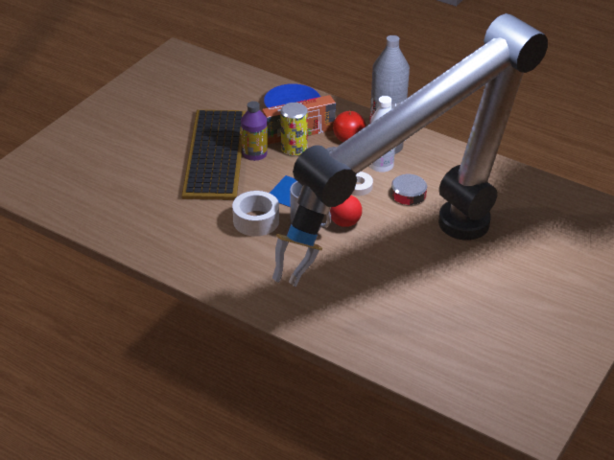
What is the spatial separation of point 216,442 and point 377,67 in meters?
1.041

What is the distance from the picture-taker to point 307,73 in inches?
166.59

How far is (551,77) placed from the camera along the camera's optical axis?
4224 millimetres

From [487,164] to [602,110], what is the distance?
5.670 ft

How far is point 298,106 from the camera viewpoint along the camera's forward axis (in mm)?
2771

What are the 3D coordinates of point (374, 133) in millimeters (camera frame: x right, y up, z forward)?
(136, 195, 2277)

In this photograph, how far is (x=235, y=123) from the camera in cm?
289.8

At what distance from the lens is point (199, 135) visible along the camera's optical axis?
2856 mm

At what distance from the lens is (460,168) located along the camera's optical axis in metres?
2.531

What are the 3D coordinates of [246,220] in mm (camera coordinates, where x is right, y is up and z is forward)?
(-138, 21, 2564)

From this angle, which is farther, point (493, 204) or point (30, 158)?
point (30, 158)

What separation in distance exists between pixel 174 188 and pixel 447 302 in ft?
2.407

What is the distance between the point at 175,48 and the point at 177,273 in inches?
37.09

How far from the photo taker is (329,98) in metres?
2.866

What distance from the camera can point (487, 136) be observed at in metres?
2.448

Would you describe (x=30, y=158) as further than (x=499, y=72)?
Yes
